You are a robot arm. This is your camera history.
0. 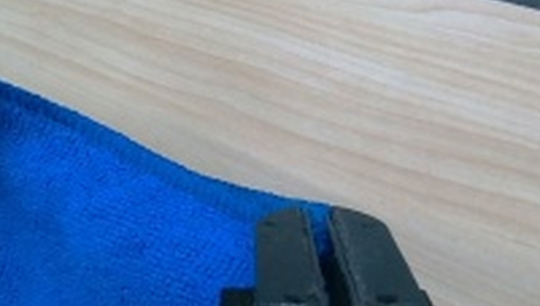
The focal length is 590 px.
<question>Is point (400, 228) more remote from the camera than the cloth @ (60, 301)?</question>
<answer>yes</answer>
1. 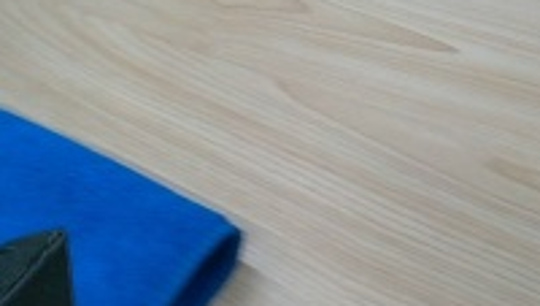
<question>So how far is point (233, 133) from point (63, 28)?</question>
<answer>12.0 centimeters</answer>
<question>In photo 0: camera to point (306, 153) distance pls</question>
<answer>25.9 centimeters</answer>
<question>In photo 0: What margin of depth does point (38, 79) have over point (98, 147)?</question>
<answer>17.5 centimeters</answer>
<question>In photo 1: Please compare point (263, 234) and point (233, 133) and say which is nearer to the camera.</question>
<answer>point (263, 234)</answer>
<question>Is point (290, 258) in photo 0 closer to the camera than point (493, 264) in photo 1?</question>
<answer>yes</answer>
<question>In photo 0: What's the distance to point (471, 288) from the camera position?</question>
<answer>20.7 centimeters</answer>
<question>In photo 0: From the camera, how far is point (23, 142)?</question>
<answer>15.0 centimeters</answer>
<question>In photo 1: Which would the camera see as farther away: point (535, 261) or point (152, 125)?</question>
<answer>point (152, 125)</answer>
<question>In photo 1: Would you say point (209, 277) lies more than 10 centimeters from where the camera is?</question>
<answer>yes</answer>
